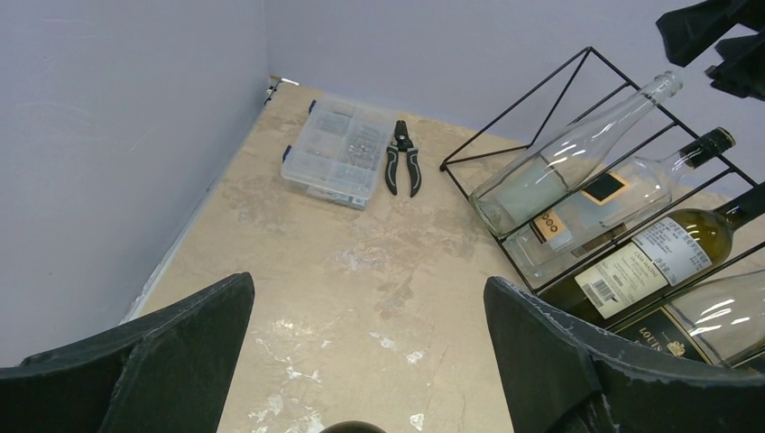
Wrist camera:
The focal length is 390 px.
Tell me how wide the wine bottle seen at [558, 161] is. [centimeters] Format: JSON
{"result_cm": 6.8}
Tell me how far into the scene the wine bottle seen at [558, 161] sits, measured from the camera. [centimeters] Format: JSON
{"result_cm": 53.0}
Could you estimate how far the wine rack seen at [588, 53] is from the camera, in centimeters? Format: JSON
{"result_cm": 59.0}
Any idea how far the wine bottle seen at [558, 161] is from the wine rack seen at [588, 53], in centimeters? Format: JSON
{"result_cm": 19.9}
